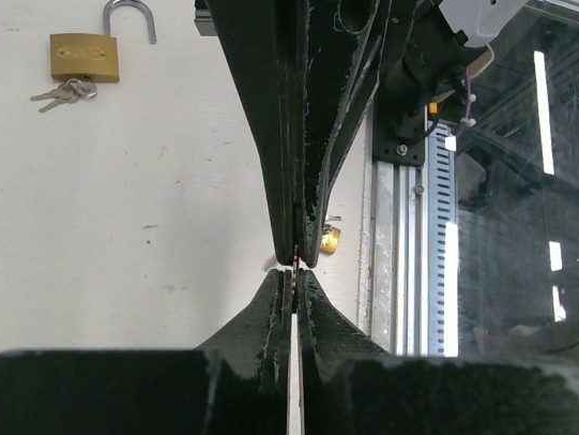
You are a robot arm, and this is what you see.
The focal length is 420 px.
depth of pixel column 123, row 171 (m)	0.45
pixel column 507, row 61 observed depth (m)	0.65
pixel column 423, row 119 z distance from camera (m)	0.55
